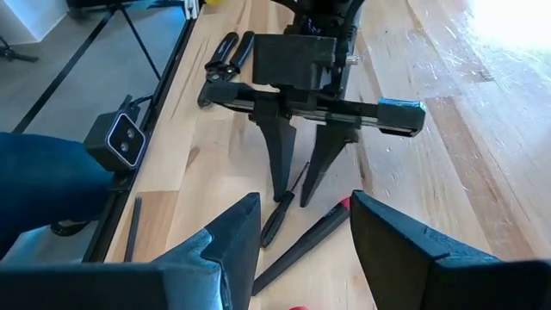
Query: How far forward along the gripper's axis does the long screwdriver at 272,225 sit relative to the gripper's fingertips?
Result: ~4.1 in
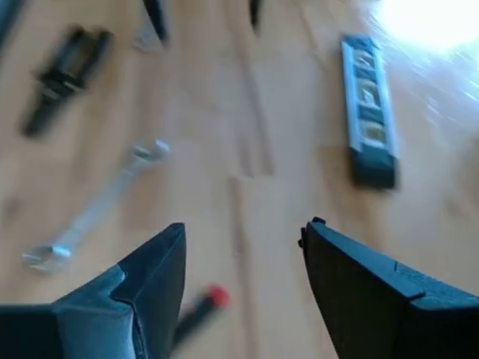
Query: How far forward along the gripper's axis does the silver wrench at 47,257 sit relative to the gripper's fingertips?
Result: ~3.9 in
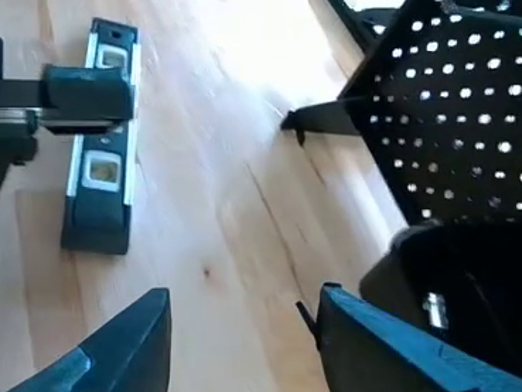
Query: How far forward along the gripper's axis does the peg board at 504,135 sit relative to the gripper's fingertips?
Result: ~8.0 in
